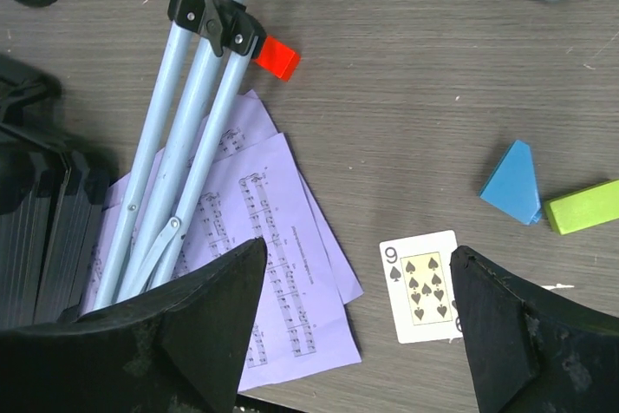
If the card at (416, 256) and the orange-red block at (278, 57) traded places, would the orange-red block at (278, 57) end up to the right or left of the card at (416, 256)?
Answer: Right
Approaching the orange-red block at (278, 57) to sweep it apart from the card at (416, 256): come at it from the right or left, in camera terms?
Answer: Right
